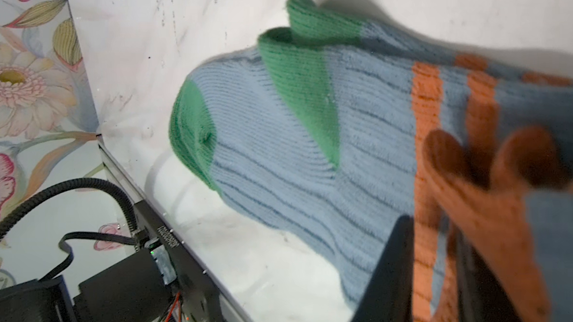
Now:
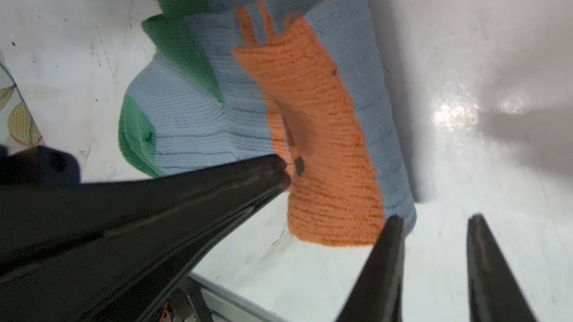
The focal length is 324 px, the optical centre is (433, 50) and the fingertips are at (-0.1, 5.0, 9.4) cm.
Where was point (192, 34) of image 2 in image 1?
[326, 73]
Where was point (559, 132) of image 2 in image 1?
out of view
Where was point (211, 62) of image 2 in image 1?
[340, 115]
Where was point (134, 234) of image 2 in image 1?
out of view
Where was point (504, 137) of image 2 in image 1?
out of view
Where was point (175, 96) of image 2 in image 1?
[258, 114]
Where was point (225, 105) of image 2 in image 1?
[338, 169]
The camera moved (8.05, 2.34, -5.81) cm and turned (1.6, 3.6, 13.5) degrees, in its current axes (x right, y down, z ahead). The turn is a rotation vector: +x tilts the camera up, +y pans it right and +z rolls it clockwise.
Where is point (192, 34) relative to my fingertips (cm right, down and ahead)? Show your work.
Match in image 1: (326, 73)
Lens distortion: small
With the camera's turn undone = (326, 73) rotated by (-1.6, -3.6, -13.5) degrees = (312, 110)
Parallax in x = 312 - 192 = 120 px
Pixels from centre = 312 - 433 = -121 px
Depth = (focal length * move right - pixels from centre * move ahead) / parallax = (324 * 8.05 - (-121) * (-5.81)) / 120 = (2608.2 - 703.01) / 120 = 1905.19 / 120 = 15.9 cm
Right of the camera = (x - centre x) * depth / focal length = (192 - 433) * 15.9 / 324 = -11.8 cm
Down from the camera = (y - centre y) * depth / focal length = (34 - 50) * 15.9 / 324 = -0.8 cm
Offset = (right, down, depth) - fingertips = (-11.8, -0.8, 15.9) - (-0.1, 5.0, 9.4) = (-11.7, -5.8, 6.5) cm
If I closed now, would that point be between the fingertips? no
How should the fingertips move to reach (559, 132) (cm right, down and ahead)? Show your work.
Match in image 1: out of view, so can't triangulate
Estimated depth ~ 10.1 cm
Right of the camera ~ 4.0 cm
Down from the camera ~ 2.4 cm
Offset = (right, down, depth) - fingertips = (4.0, 2.4, 10.1) - (-0.1, 5.0, 9.4) = (4.1, -2.6, 0.7) cm
If I closed now, would that point be between the fingertips? no
